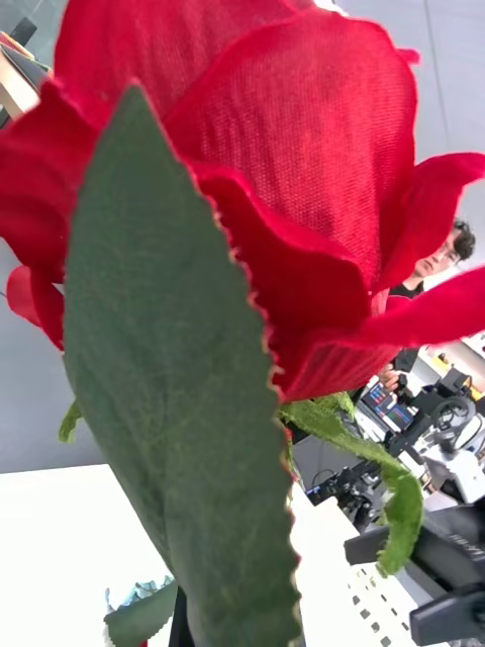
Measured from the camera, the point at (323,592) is 72.4 centimeters away.
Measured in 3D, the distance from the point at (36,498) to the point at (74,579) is 10.3 centimeters.
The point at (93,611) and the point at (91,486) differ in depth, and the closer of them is the point at (93,611).
